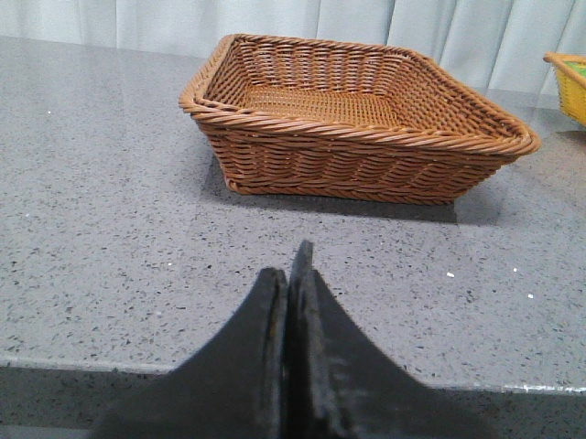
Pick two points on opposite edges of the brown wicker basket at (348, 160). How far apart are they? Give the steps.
Actual size ≈ 23.2 cm
Opposite edges: (184, 110), (531, 130)
Size in the image = sqrt((531 - 184)^2 + (130 - 110)^2) = 348 px
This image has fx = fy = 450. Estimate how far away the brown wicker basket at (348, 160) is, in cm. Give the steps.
Depth = focal length * actual size / size in the image = 450 * 23.2 / 348 = 30.0 cm
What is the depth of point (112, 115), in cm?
44.4
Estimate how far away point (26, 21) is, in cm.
70.5
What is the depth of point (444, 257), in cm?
28.0
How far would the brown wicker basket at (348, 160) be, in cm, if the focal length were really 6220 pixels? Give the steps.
Depth = focal length * actual size / size in the image = 6220 * 23.2 / 348 = 414.7 cm
